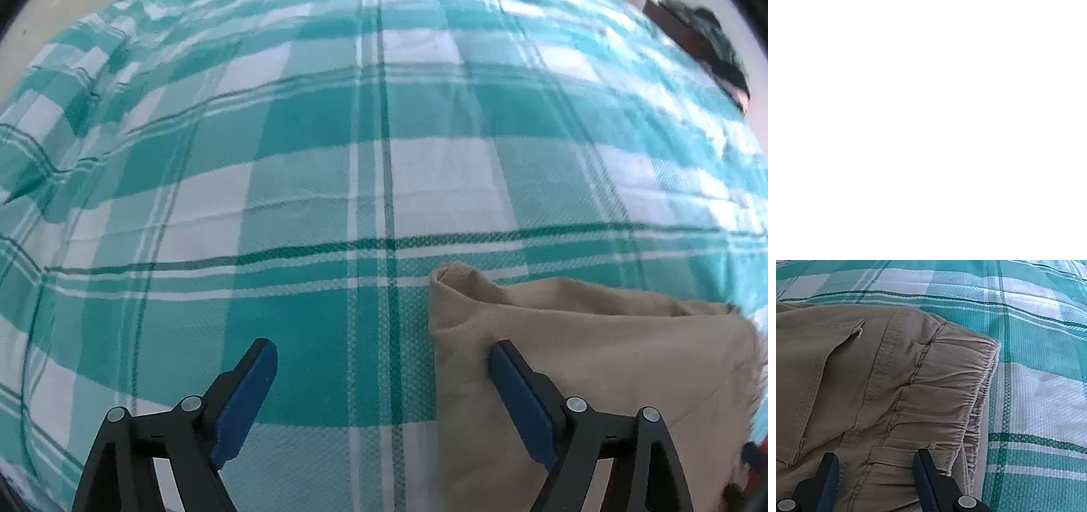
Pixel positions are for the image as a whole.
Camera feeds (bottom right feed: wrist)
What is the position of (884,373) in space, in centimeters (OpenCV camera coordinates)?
(-2.7, -0.7, 13.7)

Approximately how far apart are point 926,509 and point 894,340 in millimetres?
103

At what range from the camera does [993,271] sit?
0.327 metres

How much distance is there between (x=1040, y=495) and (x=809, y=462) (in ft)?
0.454

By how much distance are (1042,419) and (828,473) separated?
148 mm

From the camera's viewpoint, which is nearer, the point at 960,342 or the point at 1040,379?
the point at 960,342

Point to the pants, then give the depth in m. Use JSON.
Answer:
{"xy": [831, 383], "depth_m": 0.133}

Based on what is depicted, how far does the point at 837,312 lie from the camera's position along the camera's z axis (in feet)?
0.582

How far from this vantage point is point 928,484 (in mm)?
87

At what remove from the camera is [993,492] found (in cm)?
13.2

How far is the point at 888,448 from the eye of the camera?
0.380 feet

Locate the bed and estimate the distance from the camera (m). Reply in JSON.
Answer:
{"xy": [1065, 324], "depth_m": 0.252}

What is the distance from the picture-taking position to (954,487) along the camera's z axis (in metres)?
0.087

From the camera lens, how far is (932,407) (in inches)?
5.06

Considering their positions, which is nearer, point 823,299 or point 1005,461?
point 1005,461

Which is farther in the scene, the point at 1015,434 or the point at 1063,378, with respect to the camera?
the point at 1063,378

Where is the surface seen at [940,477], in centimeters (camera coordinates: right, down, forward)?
(0.5, 3.6, 9.1)

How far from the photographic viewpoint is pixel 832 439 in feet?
0.385

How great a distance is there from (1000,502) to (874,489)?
2.99 inches
